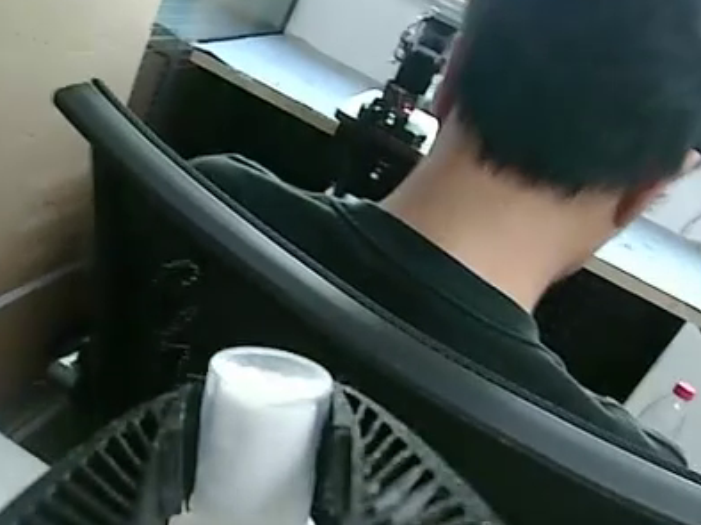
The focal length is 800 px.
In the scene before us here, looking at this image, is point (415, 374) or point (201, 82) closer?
point (415, 374)

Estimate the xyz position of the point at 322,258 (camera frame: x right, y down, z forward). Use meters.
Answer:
(-0.017, -0.002, 0.483)

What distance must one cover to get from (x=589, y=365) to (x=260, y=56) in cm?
84.5

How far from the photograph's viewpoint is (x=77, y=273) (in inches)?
53.09

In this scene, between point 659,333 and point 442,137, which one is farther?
point 659,333

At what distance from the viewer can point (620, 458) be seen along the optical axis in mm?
371

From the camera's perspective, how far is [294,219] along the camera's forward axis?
0.50 m

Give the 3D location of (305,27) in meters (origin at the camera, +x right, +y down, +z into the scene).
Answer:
(-0.105, -0.536, 1.850)

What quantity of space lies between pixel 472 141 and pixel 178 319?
0.22m

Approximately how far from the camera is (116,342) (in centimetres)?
57.5

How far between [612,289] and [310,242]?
1058 mm

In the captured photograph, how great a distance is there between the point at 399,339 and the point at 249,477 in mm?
255

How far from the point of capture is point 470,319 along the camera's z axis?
0.47m

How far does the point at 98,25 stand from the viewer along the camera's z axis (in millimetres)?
1100

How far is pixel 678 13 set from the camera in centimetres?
44.4

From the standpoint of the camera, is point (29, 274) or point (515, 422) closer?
point (515, 422)

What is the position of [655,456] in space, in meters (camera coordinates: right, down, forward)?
(0.140, 0.089, 0.381)

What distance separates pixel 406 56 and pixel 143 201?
56.3 centimetres

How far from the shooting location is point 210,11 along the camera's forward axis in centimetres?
144.0

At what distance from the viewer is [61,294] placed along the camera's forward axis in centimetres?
132.0

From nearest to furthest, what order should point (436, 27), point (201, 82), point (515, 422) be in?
point (515, 422), point (436, 27), point (201, 82)

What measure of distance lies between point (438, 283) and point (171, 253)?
164 mm

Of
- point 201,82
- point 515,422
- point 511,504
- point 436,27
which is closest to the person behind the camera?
point 515,422
